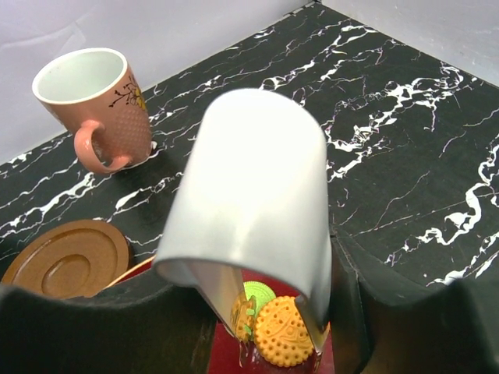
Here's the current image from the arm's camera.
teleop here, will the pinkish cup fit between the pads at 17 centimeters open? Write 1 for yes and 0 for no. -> 1
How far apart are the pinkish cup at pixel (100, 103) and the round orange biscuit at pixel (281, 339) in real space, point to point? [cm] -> Around 24.4 centimeters
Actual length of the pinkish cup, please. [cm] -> Around 11.8 centimeters
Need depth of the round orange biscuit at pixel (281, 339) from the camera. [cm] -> Around 23.5 centimeters
